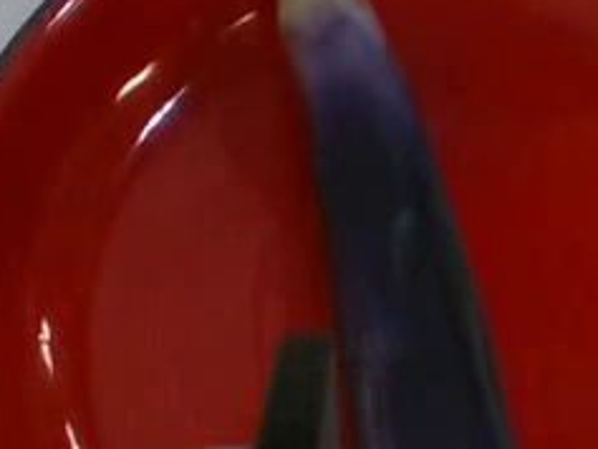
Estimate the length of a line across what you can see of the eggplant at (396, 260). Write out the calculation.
True size ≈ 3.1 cm
Opposite edges: (331, 272), (460, 249)
Apparent size = √((460 − 331)² + (272 − 249)²) = 131 px
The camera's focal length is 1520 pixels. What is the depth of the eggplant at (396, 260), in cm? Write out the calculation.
Distance from the camera = focal length × true size / apparent size = 1520 × 3.1 / 131 = 36.0 cm
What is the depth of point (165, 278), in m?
0.392
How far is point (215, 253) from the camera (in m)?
0.394
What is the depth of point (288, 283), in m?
0.389
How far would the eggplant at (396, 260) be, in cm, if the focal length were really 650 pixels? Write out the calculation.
Distance from the camera = focal length × true size / apparent size = 650 × 3.1 / 131 = 15.4 cm
